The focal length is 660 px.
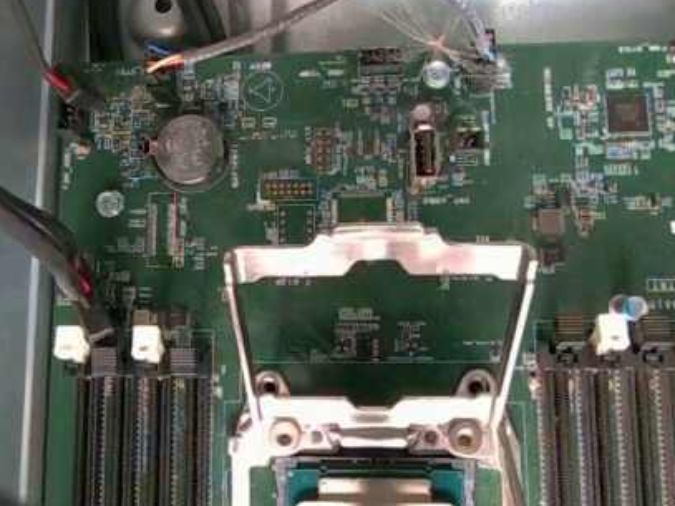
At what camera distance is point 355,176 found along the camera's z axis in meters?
0.186

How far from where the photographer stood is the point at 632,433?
6.72 inches

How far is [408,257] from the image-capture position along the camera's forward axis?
127mm

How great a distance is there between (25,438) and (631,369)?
0.521ft

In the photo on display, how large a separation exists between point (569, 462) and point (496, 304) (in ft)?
0.143

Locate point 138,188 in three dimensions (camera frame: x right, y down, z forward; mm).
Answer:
(-58, -19, 187)

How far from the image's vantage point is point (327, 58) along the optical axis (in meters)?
0.192

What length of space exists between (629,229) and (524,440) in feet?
0.207

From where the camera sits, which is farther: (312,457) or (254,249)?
(312,457)

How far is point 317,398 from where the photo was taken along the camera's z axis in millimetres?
165

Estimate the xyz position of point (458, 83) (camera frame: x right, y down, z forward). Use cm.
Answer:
(3.4, -4.8, 18.9)

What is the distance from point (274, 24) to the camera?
171 millimetres

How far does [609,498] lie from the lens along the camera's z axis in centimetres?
16.9

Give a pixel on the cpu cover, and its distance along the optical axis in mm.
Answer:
(382,244), 124 mm

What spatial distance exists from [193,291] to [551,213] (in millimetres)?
101

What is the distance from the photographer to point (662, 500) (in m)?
0.168

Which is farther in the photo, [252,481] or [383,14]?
[383,14]

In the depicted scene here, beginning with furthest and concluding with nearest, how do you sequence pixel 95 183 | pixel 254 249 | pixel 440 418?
1. pixel 95 183
2. pixel 440 418
3. pixel 254 249
